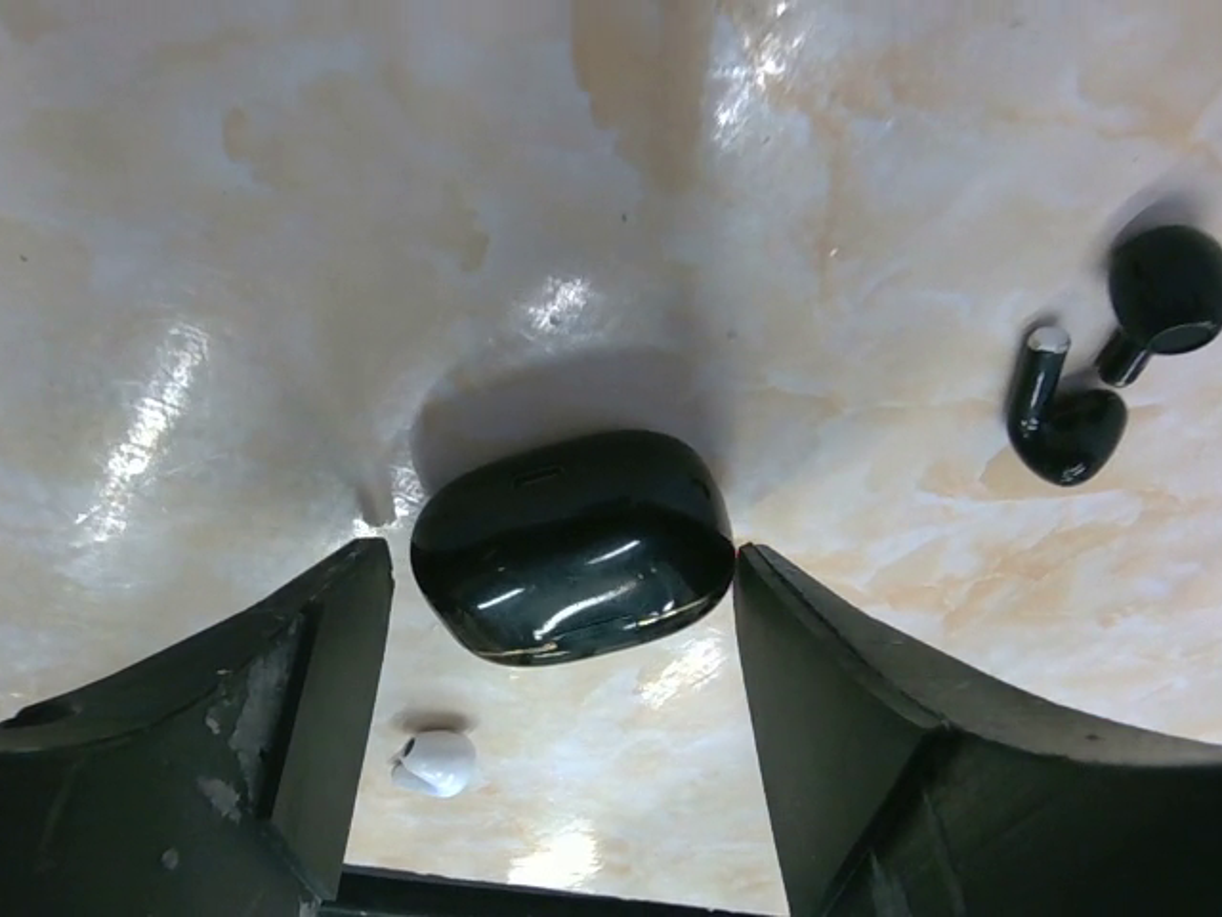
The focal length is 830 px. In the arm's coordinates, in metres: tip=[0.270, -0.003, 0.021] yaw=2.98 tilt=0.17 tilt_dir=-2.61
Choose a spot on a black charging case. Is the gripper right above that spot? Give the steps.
Black charging case: at (573, 545)
Where the gripper would land: (555, 565)
Gap right in the picture ≈ 0.001 m
Gap up in the picture ≈ 0.017 m
Picture right, in the arm's axes = (cos(yaw), sin(yaw)) = (cos(2.98), sin(2.98)) = (-0.987, 0.161)
Picture up, in the arm's axes = (-sin(yaw), cos(yaw)) = (-0.161, -0.987)
Move = gap right × picture right + gap up × picture up = 0.001 × (-0.987, 0.161) + 0.017 × (-0.161, -0.987) = (-0.004, -0.017) m
Target = tip + move = (0.270, -0.003) + (-0.004, -0.017) = (0.266, -0.020) m
Length of the move = √((-0.004)² + (-0.017)²) = 0.017 m
Lined up (within 0.02 m)? 0.017 < 0.02, so yes
